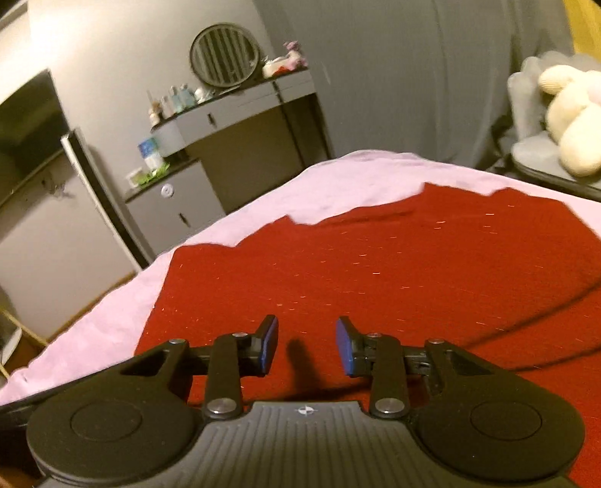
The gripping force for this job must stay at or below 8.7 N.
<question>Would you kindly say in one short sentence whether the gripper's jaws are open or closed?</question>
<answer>The gripper's jaws are open.</answer>
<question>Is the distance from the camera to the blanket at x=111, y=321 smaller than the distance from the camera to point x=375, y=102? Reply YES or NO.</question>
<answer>YES</answer>
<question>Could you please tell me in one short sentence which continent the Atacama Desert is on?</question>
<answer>The Atacama Desert is in South America.</answer>
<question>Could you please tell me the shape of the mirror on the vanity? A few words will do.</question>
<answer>Round, like a circle</answer>
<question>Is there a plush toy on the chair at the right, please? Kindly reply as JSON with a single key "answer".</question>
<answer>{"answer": "yes"}</answer>
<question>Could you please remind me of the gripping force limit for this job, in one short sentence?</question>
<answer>The gripping force limit is 8.7 N.</answer>
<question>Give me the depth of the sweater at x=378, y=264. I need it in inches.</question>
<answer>9.6</answer>
